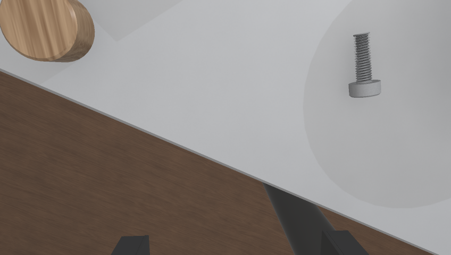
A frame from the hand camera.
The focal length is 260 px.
Prompt: Give the depth of the cylinder relative to the camera. Measure in cm. Digits only.
Response: 11.4

Prompt: Measure the gap from the fingertips to the spot at pixel [37, 70]. Measure in cm. Digits only.
Response: 14.0

Prompt: Work out how the tool tip must move in its own frame to touch the bolt. Measure in cm. Digits only. Use signs: + is left and down and forward.
Response: [-6.7, -9.2, 1.4]

Prompt: Find the gripper displacement, left-right and up-down in the camera view, that aligns it with the spot at pixel [411, 64]. Measure in cm. Digits only. Count left and down as positive.
Response: [-9.9, -9.6]

Prompt: Vertical misalignment, gripper frame, to the cylinder: how much and which way, in cm? Digits only. Count down as positive.
Response: -11.0

Prompt: How far must I translate sideways so my jaws align with the cylinder, in cm? Digits only. Count left as positive.
Response: 8.3

Prompt: side-to-side offset of the spot at pixel [166, 112] from fingertips
Measure in cm. Digits only. Count left as positive.
Response: 3.7

